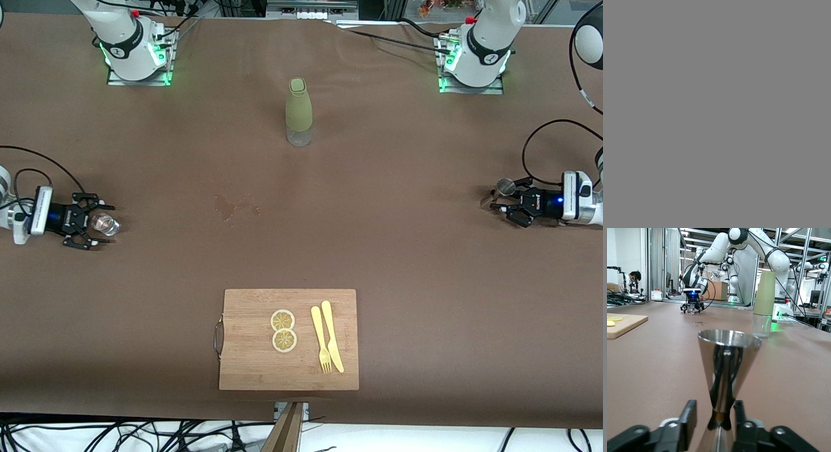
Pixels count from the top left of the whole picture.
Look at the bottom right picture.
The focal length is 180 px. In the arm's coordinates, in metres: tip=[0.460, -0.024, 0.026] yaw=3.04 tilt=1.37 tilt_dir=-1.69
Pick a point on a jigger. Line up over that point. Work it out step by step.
Jigger: pixel (726, 368)
Going straight down, the gripper lands at: (715, 410)
Error right in the picture ~ 0.006 m
Error up in the picture ~ -0.035 m (measured parallel to the ground, though from here the point appears above the landing spot)
Picture right, in the arm's axes = (cos(yaw), sin(yaw)) = (cos(3.04), sin(3.04)) = (-0.995, 0.101)
Picture up, in the arm's axes = (-sin(yaw), cos(yaw)) = (-0.101, -0.995)
Move = error right * picture right + error up * picture up = 0.006 * (-0.995, 0.101) + (-0.035) * (-0.101, -0.995) = (-0.002, 0.035) m
Goal = tip + move = (0.460, -0.024) + (-0.002, 0.035) = (0.458, 0.011) m
Distance to move = sqrt((-0.002)**2 + 0.035**2) = 0.035 m
Lined up to begin with (within 0.02 m)? 0.035 >= 0.02, so no
